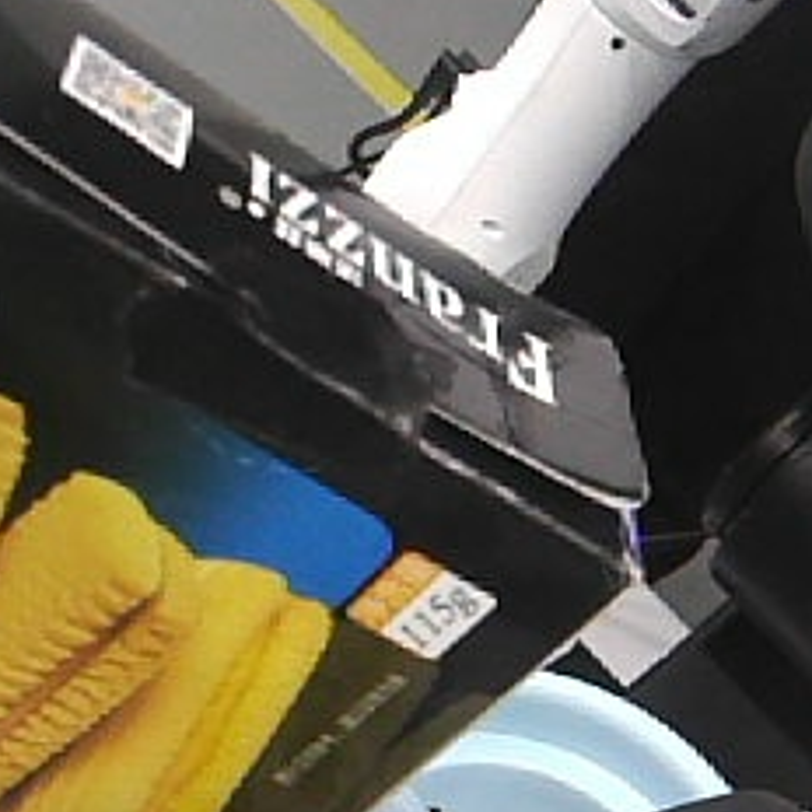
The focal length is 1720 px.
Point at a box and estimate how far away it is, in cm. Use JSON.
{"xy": [201, 491], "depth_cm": 17.2}
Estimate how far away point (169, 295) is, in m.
0.167
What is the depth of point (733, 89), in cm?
90.4
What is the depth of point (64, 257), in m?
0.160
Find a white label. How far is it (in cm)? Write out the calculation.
Position in the image: (103, 85)
Edges: (67, 61), (187, 139)
Size in the image = √((187 − 67)² + (139 − 61)²) = 143 px
Actual size ≈ 1.4 cm
Distance = focal length × actual size / size in the image = 1720 × 1.4 / 143 = 16.8 cm
